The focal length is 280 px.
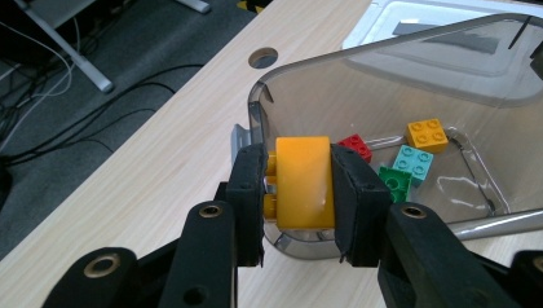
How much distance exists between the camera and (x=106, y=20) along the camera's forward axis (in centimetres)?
185.9

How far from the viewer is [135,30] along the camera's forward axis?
5.802ft

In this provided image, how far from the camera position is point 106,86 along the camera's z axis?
4.886 feet

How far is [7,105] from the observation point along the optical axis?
1.662m

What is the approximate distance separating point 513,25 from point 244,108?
0.298m

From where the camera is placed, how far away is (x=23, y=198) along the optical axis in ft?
4.152

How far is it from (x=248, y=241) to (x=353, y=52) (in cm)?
21.2

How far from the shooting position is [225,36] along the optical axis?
5.010 feet

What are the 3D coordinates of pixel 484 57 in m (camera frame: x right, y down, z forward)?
(0.187, -0.085, 0.244)

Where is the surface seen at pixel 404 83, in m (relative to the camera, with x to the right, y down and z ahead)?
(0.127, -0.068, 0.268)

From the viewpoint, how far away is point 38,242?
37.1 centimetres

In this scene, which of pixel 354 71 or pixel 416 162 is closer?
pixel 354 71

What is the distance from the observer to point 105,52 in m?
1.720

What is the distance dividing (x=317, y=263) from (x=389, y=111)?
6.89 inches

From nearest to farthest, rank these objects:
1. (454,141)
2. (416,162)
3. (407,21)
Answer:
(416,162) → (454,141) → (407,21)

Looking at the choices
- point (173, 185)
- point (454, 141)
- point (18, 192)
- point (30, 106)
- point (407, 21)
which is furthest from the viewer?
point (30, 106)

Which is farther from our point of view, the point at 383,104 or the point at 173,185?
the point at 173,185

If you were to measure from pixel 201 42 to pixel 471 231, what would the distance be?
1.630m

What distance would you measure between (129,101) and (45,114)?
1.746ft

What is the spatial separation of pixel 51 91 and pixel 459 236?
2083mm

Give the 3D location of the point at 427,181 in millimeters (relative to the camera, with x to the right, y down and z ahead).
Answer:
(165, 29, 296)

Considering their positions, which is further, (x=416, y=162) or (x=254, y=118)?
(x=416, y=162)

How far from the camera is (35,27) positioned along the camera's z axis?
5.028 feet
